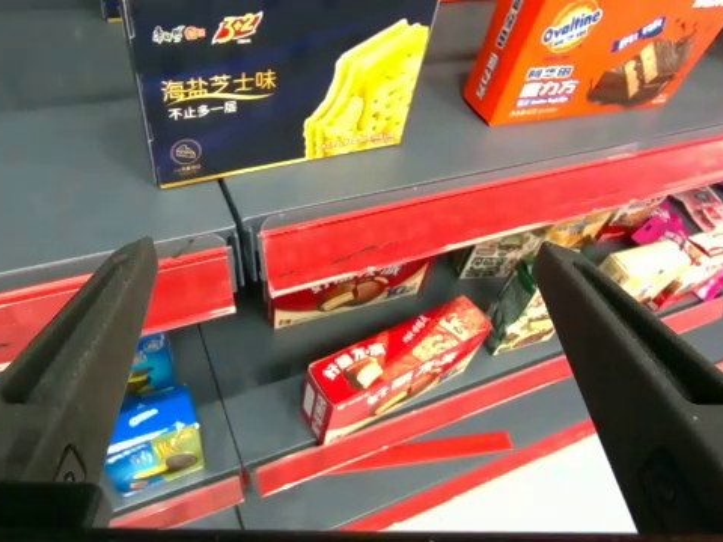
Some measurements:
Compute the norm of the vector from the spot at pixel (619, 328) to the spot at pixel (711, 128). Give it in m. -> 0.383 m
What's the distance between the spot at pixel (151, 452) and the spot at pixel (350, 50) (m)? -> 0.424 m
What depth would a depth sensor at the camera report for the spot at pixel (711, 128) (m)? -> 0.393 m
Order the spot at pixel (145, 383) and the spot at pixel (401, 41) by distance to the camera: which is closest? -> the spot at pixel (401, 41)
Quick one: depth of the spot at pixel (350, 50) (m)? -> 0.253 m
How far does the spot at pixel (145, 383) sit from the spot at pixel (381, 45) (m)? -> 0.472 m
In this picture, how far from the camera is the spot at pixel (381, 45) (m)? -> 0.259 m
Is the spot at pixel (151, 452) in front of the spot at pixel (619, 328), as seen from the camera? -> no
